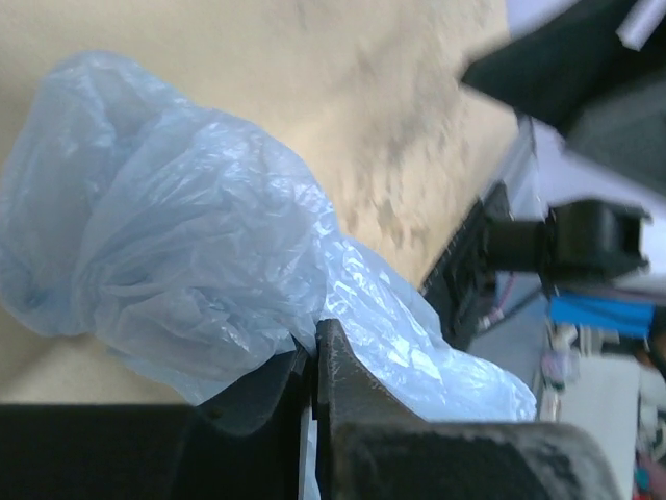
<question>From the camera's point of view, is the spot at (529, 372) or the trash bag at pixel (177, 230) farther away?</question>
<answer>the spot at (529, 372)</answer>
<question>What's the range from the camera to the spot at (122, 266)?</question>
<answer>12.3 cm</answer>
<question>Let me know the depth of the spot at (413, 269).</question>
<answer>38.6 cm</answer>
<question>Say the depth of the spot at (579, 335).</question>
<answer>132.8 cm</answer>
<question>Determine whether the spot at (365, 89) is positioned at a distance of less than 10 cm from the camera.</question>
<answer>nope</answer>
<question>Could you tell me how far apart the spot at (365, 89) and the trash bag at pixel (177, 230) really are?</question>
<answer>22.5 cm</answer>
